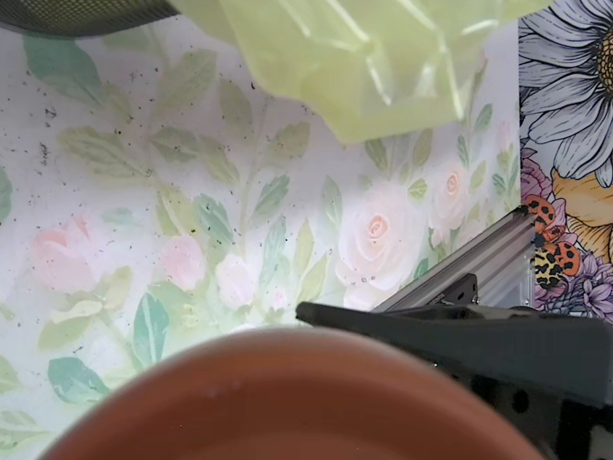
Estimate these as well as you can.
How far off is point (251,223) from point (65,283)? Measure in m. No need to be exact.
Roughly 0.14m.

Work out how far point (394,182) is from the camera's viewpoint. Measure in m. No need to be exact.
Roughly 0.49m.

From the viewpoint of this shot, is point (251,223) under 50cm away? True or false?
True.

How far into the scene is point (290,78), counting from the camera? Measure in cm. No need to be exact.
Roughly 8cm.

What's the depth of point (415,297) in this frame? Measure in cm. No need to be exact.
Roughly 53cm.

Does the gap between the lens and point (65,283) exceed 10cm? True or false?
True.

